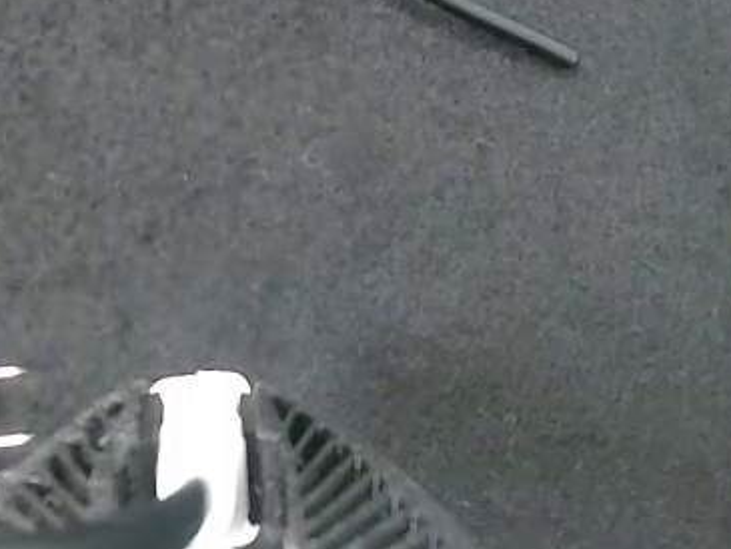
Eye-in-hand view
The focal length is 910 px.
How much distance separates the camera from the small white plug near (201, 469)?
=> 4.7 in
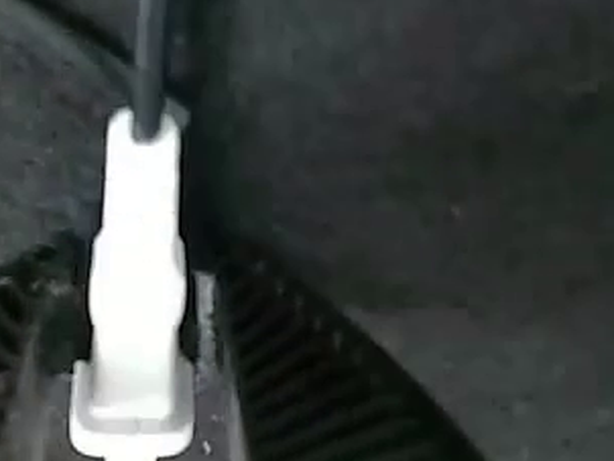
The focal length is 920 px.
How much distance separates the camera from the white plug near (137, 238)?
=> 4.1 in
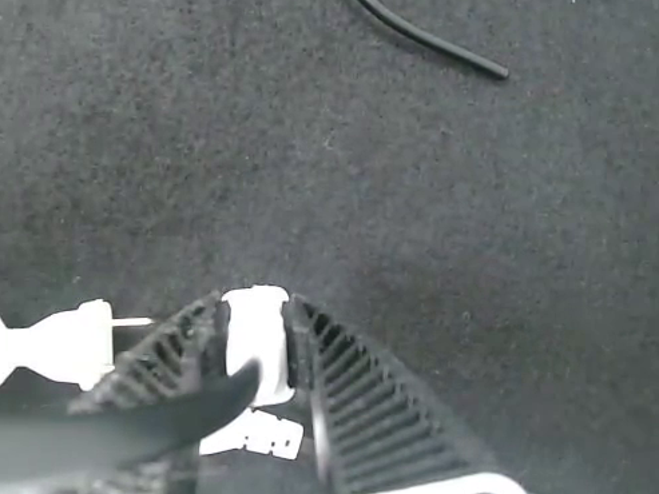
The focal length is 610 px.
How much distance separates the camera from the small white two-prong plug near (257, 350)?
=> 5.0 in
